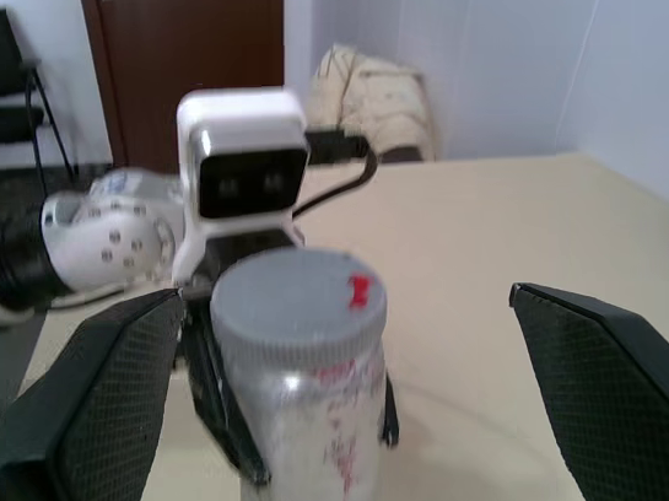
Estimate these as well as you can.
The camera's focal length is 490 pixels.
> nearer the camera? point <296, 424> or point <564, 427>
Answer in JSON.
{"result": "point <564, 427>"}
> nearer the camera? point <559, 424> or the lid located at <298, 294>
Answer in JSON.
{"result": "point <559, 424>"}
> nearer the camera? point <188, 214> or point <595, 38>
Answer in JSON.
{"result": "point <188, 214>"}
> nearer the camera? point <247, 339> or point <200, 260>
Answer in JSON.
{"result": "point <247, 339>"}
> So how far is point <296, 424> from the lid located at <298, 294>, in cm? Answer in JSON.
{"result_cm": 3.6}
